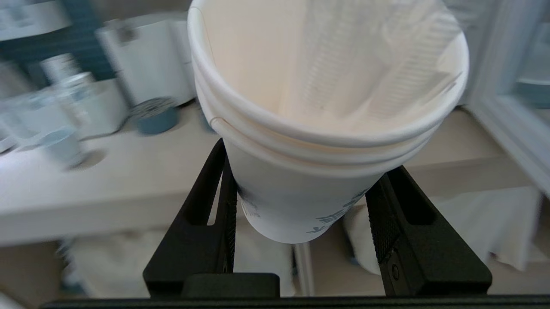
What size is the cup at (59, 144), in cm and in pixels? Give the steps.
Physical span ≈ 9.2 cm
Opposite edges: (54, 131), (70, 167)
Span in pixels = sqrt((70 - 54)^2 + (167 - 131)^2) = 39 px
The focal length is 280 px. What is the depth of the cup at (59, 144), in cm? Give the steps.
Distance = focal length * physical span / span in pixels = 280 * 9.2 / 39 = 66.1 cm
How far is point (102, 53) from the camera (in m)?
0.782
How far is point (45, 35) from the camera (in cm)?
75.0
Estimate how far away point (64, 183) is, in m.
0.605
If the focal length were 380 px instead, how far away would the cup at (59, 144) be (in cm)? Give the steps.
Distance = focal length * physical span / span in pixels = 380 * 9.2 / 39 = 89.6 cm
